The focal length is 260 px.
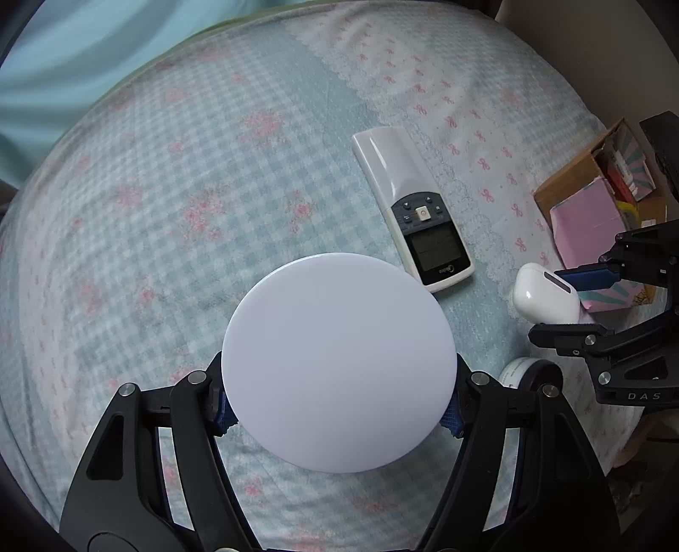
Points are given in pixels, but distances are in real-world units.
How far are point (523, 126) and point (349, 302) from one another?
14.65 inches

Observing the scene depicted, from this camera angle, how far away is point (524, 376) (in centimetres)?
15.6

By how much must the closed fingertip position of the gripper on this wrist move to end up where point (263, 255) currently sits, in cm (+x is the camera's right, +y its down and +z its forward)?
(-6.0, -3.9, 7.3)

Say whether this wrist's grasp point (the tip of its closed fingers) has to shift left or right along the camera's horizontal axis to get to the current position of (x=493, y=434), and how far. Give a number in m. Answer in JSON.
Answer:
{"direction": "right", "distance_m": 0.040}

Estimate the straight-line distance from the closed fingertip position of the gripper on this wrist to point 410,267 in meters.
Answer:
0.090

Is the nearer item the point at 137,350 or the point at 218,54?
the point at 137,350

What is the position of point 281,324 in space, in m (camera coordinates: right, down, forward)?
(-0.015, 0.017, 0.067)

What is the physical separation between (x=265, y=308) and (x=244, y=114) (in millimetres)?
255

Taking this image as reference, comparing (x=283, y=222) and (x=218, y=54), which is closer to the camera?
(x=283, y=222)

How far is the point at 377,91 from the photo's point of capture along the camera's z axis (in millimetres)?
255

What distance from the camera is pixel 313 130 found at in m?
0.235

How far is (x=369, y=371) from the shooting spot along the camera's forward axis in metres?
0.064

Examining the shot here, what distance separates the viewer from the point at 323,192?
22.0 centimetres

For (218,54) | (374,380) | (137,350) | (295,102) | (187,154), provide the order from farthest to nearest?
(218,54), (295,102), (187,154), (137,350), (374,380)

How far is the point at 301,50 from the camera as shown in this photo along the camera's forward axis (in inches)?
10.70

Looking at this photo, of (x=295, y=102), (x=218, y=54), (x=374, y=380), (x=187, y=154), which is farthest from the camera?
(x=218, y=54)

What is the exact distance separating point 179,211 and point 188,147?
77 mm

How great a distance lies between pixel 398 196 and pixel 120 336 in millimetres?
285

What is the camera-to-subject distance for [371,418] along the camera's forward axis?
0.061m

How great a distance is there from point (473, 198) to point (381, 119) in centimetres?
12.5

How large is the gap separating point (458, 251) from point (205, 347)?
0.220 meters

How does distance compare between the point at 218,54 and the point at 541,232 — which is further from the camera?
the point at 218,54

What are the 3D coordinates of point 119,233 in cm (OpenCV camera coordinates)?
(-22.7, -2.8, 19.8)

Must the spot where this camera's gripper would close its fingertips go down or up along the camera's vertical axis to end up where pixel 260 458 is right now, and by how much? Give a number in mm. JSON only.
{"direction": "down", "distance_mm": 128}

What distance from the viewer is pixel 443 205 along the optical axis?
20.8 centimetres

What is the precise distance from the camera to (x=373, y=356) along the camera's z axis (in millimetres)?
65

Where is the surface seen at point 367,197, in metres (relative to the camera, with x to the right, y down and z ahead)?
(0.024, -0.054, 0.220)
